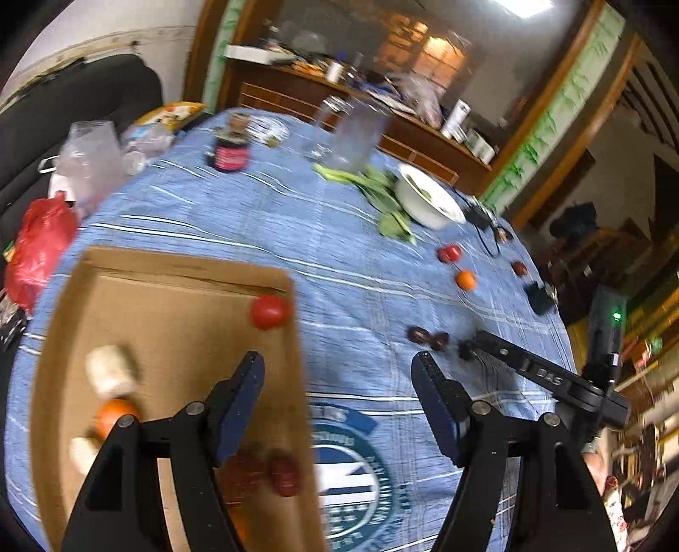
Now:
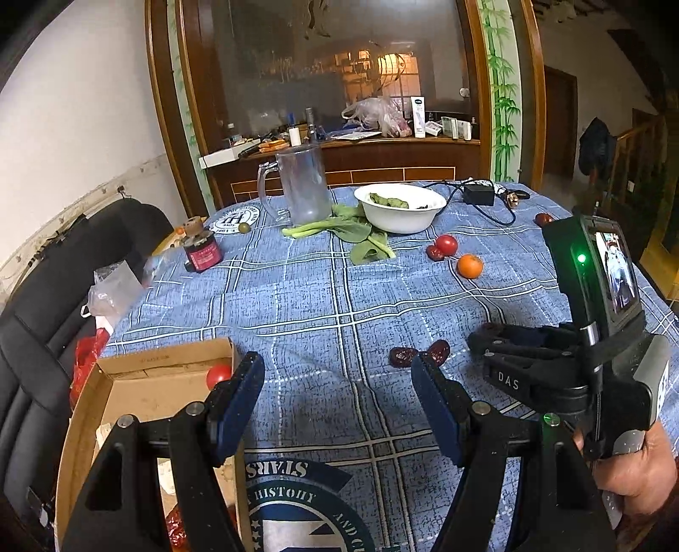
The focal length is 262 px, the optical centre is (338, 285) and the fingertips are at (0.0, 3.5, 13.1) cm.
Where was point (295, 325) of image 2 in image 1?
[331, 272]
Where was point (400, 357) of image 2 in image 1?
[418, 334]
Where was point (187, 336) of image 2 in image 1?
[217, 247]
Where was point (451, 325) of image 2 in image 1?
[451, 323]
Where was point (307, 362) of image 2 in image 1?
[344, 315]
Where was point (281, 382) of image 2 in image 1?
[323, 328]
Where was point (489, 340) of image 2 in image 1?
[490, 347]
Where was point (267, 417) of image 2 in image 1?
[311, 360]
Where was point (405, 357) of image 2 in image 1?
[421, 335]
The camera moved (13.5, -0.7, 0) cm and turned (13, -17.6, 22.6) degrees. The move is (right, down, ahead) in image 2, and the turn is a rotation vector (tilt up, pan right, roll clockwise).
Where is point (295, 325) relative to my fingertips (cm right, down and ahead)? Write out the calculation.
In image 1: (331, 272)
Lens distortion: small
Without the rotation = (331, 272) rotated by (-13, 17.6, -22.6) degrees = (419, 319)
Parallax in x = 419 - 295 = 124 px
Pixels from centre = 419 - 338 = 81 px
Depth = (focal length × move right - pixels from centre × move ahead) / parallax = (262 × 13.5 - 81 × 0) / 124 = (3537 - 0) / 124 = 3537 / 124 = 28.5 cm
Right of the camera = (x - centre x) × depth / focal length = (295 - 338) × 28.5 / 262 = -4.7 cm
Down from the camera = (y - centre y) × depth / focal length = (325 - 285) × 28.5 / 262 = 4.4 cm
Offset = (right, down, depth) - fingertips = (-4.7, 4.4, 28.5) - (0.0, 3.5, 13.1) = (-4.7, 0.9, 15.4) cm
Between the fingers? no
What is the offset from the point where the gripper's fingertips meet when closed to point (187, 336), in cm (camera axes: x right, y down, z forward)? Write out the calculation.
In image 1: (217, 247)
Lens distortion: too large to triangulate
Depth by eye ≈ 26.3 cm
Right of the camera ≈ -17.5 cm
Down from the camera ≈ 5.9 cm
Offset = (right, down, depth) - fingertips = (-17.5, 5.9, 26.3) - (0.0, 3.5, 13.1) = (-17.5, 2.4, 13.2) cm
Between the fingers? no
